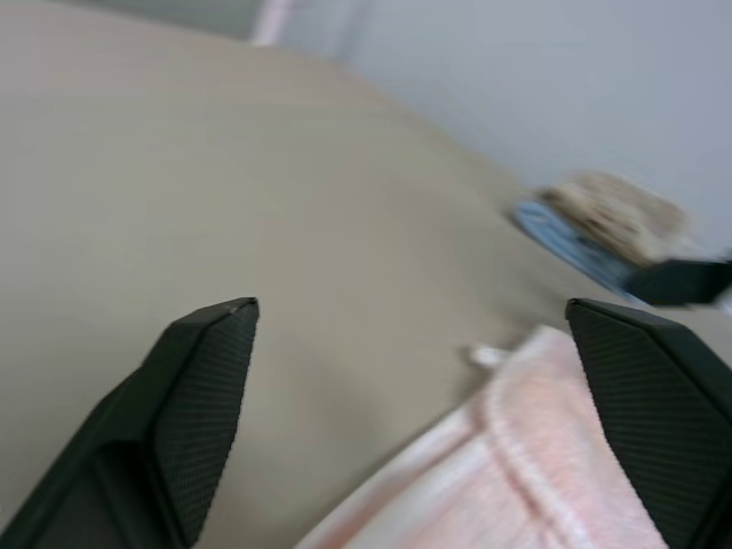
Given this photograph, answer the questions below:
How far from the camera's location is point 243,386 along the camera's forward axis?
9.3cm

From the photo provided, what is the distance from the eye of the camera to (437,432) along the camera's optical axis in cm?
19.8

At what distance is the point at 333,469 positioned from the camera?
165mm

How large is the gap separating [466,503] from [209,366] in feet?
0.44

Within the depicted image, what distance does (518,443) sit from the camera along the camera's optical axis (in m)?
0.20

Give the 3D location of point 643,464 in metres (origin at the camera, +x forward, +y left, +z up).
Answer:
(0.074, -0.046, -0.031)

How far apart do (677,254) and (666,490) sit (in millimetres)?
451

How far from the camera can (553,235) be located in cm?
47.8

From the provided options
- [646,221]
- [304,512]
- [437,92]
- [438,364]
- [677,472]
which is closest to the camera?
[677,472]

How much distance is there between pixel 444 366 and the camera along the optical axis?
0.24 meters

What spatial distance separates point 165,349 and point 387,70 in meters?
0.86

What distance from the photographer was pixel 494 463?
18.8cm

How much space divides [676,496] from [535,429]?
15.3cm

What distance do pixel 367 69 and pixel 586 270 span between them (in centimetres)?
58.2

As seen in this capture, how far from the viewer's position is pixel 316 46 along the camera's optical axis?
2.779 ft

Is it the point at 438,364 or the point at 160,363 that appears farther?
the point at 438,364

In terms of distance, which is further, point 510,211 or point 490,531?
point 510,211

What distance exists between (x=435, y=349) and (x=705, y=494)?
0.618 ft

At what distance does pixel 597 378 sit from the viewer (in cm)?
9.0

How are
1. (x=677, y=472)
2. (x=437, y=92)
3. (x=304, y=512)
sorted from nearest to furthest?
(x=677, y=472) → (x=304, y=512) → (x=437, y=92)

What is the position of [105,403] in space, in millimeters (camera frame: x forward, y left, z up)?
(64, 37, -18)

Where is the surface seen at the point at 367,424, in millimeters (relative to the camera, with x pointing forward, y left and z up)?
(189, 0, -62)

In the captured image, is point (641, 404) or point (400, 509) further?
point (400, 509)
